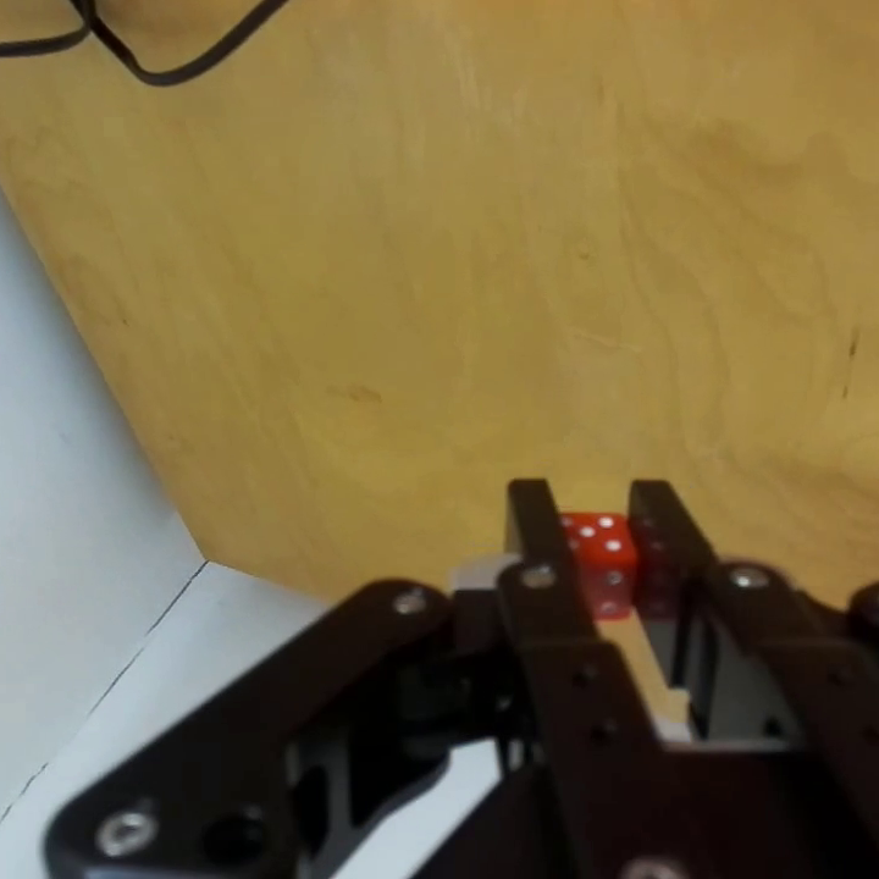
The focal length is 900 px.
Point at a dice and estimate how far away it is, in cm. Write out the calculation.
Position in the image: (607, 560)
Edges: (592, 513), (627, 616)
Size in the image = √((627 − 592)² + (616 − 513)²) = 109 px
True size ≈ 1.9 cm
Depth = focal length × true size / size in the image = 900 × 1.9 / 109 = 15.7 cm
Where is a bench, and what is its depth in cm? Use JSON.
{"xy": [488, 307], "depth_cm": 31.9}
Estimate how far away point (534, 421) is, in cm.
35.0
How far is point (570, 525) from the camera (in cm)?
16.2
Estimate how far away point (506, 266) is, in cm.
30.3
